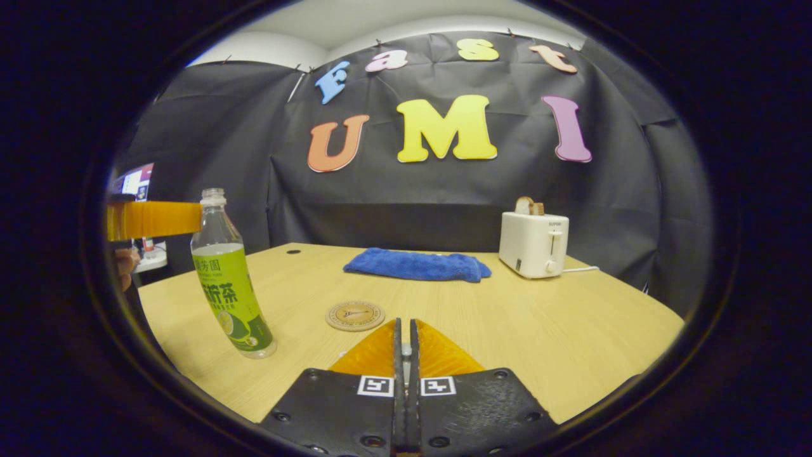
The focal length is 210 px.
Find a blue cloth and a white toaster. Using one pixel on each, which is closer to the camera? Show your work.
Blue cloth: at (410, 265), depth ≈ 52.9 cm
White toaster: at (534, 230), depth ≈ 40.8 cm
Comparison: 40.8 < 52.9
Answer: white toaster
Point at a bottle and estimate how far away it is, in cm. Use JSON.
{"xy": [235, 310], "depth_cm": 15.2}
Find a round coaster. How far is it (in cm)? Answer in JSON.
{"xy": [353, 316], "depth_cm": 30.4}
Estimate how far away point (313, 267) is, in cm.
56.7
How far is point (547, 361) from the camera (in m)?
0.167
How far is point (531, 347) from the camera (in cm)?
20.3
